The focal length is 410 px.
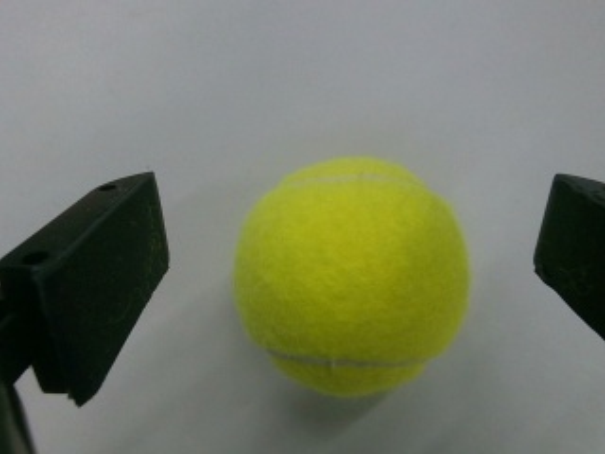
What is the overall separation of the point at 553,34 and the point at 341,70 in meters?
0.098

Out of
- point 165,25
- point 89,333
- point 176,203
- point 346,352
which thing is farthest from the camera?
point 165,25

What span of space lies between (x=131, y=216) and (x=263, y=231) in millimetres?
31

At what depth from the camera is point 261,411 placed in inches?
5.58

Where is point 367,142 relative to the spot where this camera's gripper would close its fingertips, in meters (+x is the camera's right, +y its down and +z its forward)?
(0.016, -0.030, 0.059)

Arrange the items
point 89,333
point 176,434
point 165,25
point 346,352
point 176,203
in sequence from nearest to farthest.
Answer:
point 89,333, point 346,352, point 176,434, point 176,203, point 165,25

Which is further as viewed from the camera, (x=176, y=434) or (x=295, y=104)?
(x=295, y=104)

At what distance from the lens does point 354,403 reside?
0.467 ft

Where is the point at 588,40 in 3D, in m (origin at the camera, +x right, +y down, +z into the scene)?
(0.129, -0.084, 0.176)

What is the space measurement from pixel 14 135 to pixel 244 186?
0.095 m

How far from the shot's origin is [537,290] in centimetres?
15.1

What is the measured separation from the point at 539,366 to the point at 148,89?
18.7 centimetres

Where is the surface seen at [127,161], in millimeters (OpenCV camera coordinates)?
(-69, -26, 166)

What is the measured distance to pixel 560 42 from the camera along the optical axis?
17.6 centimetres

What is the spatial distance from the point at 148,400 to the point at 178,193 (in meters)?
0.075

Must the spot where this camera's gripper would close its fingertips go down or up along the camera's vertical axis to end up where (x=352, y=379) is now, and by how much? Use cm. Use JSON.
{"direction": "down", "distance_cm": 4.1}

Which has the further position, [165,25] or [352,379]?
[165,25]

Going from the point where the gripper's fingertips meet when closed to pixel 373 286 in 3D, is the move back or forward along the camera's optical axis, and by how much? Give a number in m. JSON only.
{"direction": "back", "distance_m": 0.018}

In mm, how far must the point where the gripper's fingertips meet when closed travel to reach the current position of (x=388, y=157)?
66

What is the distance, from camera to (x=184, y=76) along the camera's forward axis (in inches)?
6.89

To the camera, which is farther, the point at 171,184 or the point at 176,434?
the point at 171,184

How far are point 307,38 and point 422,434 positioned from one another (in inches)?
6.44

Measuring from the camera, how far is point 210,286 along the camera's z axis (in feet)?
0.502

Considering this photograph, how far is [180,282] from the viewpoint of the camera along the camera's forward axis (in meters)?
0.154

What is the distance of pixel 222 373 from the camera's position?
0.145 metres

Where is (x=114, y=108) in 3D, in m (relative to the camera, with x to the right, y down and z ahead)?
(-0.077, -0.048, 0.172)

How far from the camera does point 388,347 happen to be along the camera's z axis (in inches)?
3.64
